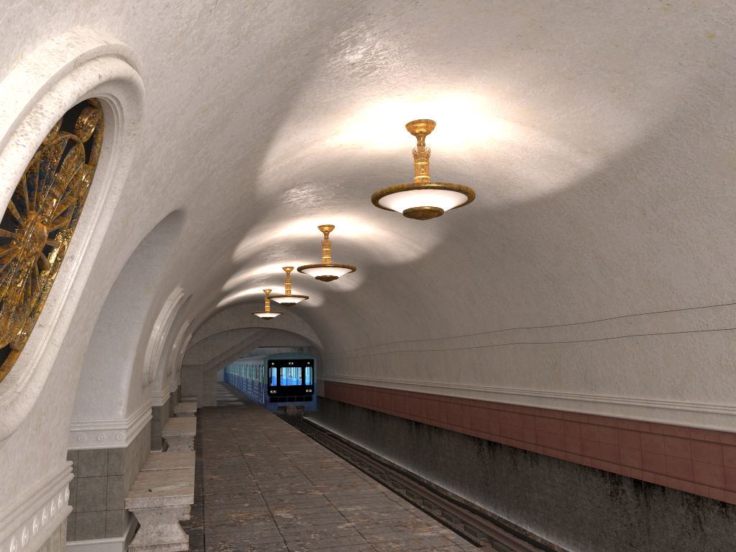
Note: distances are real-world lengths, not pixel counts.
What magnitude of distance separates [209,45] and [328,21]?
1.09 metres

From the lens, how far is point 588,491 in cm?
850

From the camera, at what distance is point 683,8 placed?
13.3ft

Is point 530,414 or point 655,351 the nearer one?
point 655,351

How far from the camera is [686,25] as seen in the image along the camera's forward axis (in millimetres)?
4191

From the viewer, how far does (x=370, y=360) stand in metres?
18.7

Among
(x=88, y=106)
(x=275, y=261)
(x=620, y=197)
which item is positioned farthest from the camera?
(x=275, y=261)

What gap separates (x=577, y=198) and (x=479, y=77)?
7.26 feet

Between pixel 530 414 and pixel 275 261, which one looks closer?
pixel 530 414

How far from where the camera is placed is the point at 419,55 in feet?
15.5

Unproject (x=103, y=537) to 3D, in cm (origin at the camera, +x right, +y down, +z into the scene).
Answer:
(-235, 233, 567)

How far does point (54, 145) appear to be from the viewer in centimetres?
171

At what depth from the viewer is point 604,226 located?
22.5 ft

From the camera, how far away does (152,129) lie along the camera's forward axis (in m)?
2.72

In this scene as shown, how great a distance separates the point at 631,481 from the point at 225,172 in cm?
602

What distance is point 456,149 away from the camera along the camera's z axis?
6.89 metres

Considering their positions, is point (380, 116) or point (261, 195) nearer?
point (380, 116)

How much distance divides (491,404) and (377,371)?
7242 millimetres

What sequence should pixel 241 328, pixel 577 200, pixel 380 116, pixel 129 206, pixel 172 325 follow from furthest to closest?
1. pixel 241 328
2. pixel 172 325
3. pixel 577 200
4. pixel 380 116
5. pixel 129 206

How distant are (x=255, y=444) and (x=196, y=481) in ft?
13.6

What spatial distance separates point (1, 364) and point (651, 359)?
670 centimetres

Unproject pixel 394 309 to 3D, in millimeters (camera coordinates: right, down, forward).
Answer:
(610, 777, 14811)

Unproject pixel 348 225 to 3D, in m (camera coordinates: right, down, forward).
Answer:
(-0.32, -0.86, 10.81)
